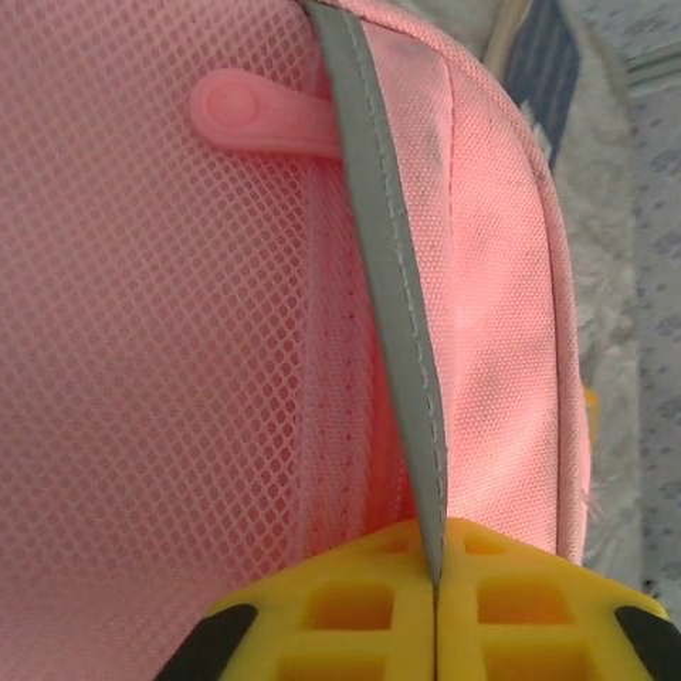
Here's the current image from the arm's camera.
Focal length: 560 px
Q1. Would tapping the pink backpack @ (185, 424) from the left move it closer to the middle of the image?
A1. yes

Q2. Compared with the right side of the image, does the left side show less or more of the pink backpack @ (185, 424)?
A2. more

